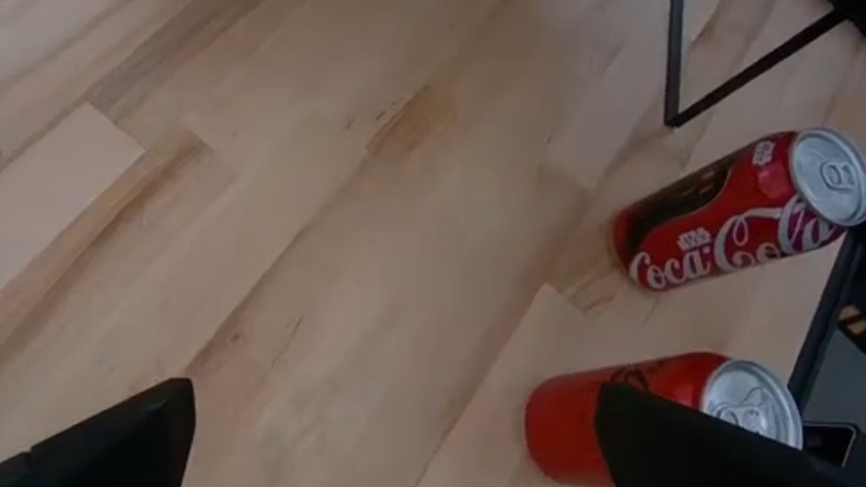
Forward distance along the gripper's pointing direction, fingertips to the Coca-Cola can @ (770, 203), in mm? 194 millimetres
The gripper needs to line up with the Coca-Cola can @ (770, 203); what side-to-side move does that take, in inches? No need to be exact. 8 inches right
